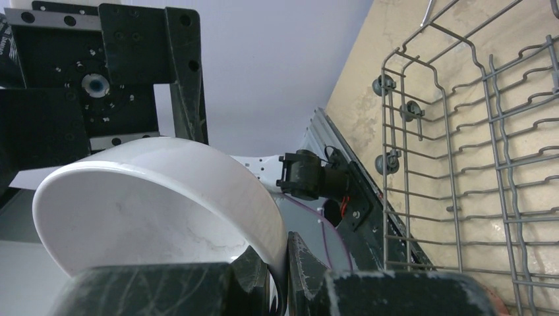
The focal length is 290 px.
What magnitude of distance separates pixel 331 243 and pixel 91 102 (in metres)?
0.52

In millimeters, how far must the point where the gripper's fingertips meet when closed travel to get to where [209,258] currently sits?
44

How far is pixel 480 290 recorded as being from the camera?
0.103ft

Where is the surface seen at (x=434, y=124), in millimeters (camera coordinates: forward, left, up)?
(418, -220, 54)

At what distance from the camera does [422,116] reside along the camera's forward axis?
418 mm

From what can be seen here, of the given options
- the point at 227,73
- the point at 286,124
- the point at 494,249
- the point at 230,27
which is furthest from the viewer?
the point at 286,124

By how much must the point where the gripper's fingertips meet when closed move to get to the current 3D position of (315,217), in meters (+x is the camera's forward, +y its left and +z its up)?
(0.546, -0.077, -0.099)

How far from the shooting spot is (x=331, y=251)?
1.978ft

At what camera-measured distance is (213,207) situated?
3.57 inches

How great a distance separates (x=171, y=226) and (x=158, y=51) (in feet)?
0.40

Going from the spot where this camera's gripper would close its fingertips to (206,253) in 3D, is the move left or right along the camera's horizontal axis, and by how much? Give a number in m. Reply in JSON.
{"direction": "left", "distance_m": 0.041}

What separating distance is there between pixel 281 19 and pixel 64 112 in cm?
57.9

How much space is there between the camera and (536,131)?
0.954 feet

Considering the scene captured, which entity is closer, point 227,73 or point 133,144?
point 133,144

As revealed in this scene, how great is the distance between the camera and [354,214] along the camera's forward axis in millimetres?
543

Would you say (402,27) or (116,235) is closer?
(116,235)

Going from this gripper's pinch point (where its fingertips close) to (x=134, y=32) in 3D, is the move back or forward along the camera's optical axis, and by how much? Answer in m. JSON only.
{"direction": "forward", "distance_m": 0.042}

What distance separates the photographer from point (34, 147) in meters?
0.18

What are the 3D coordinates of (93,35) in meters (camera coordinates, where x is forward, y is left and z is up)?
(0.189, 0.127, 0.085)

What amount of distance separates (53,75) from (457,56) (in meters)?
0.46

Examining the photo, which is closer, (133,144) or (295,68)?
(133,144)

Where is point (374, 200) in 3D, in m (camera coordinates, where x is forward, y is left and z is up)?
(0.509, -0.160, -0.069)

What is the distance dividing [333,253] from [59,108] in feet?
1.74

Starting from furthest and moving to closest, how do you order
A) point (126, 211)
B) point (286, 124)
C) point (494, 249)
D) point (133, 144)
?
1. point (286, 124)
2. point (494, 249)
3. point (126, 211)
4. point (133, 144)

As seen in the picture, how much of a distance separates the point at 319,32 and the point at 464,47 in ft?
1.21

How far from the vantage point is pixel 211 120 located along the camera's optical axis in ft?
2.54

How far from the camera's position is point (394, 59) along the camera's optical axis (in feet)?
1.77
